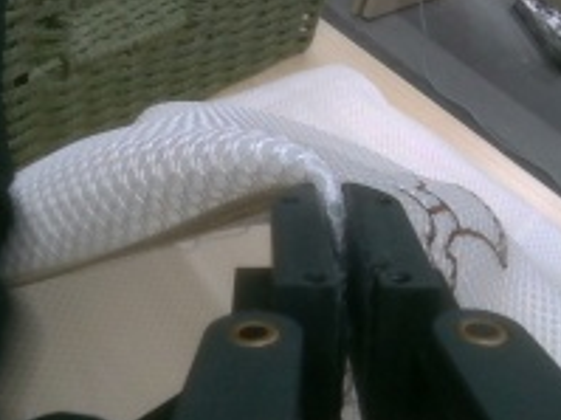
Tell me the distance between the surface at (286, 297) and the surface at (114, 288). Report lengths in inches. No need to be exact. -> 10 in
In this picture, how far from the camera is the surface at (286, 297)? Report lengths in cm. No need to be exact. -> Roughly 8 cm.
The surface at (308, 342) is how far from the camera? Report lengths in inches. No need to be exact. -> About 3 in from the camera.
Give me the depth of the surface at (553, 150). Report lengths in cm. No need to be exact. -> Close to 171 cm.
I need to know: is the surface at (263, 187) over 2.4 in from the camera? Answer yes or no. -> yes
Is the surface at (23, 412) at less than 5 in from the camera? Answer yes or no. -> no
